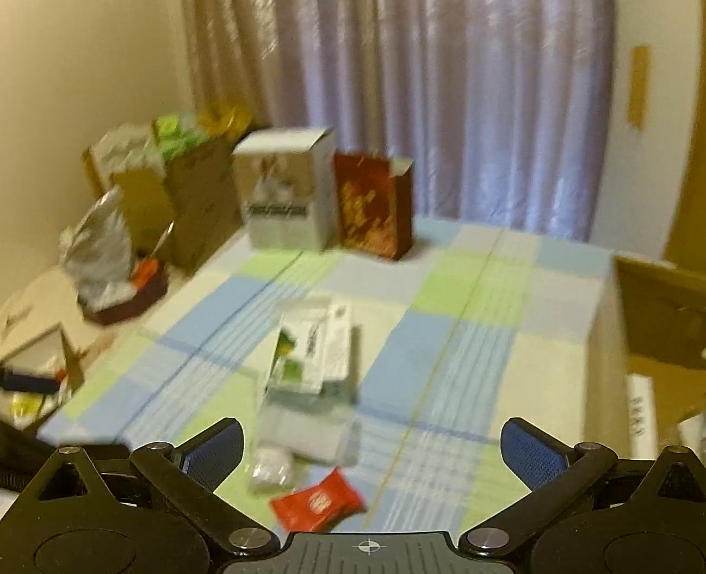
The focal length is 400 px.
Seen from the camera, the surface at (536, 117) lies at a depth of 1.27 metres.
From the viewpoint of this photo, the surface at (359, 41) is 1.32 metres away.
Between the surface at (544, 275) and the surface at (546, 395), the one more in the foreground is the surface at (546, 395).
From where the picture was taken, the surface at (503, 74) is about 1.24 metres away.
